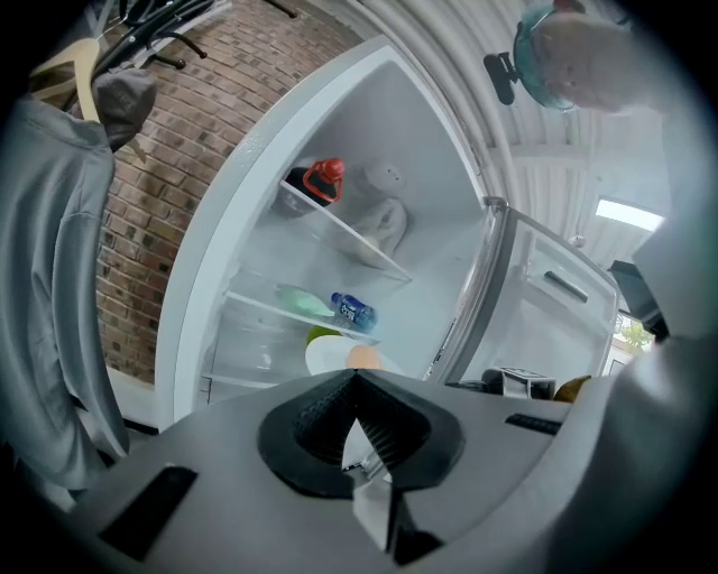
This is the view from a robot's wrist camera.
Input: Give the depth of the spot at 204,250 relative to the camera.
Output: approximately 10.0 centimeters
Input: Find the distance between the spot at 219,338 and the camera.
Output: approximately 37.7 centimeters
Input: Distance, the spot at 389,209 to the spot at 304,181?
Output: approximately 32.0 centimeters
Input: Where along the depth axis is the spot at 389,209, counting from the camera?
Output: approximately 47.3 centimeters
Input: The spot at 410,160 from the spot at 415,346, distance?
Output: approximately 44.1 centimeters
Input: please estimate depth for the spot at 415,346
Output: approximately 40.2 centimeters
